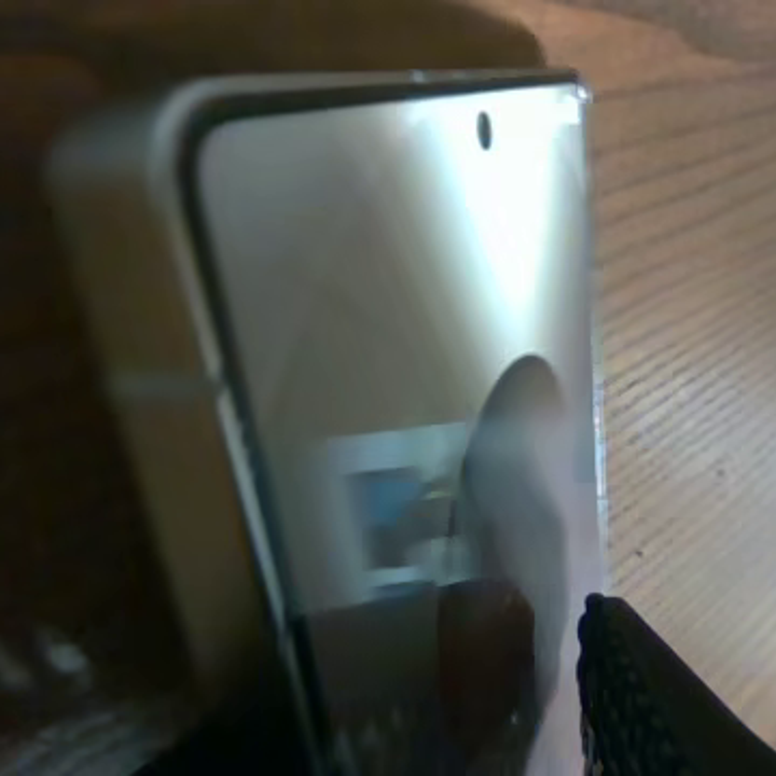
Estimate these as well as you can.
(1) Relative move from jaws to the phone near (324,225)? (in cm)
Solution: 1.3 cm left, 5.6 cm up and 0.2 cm back
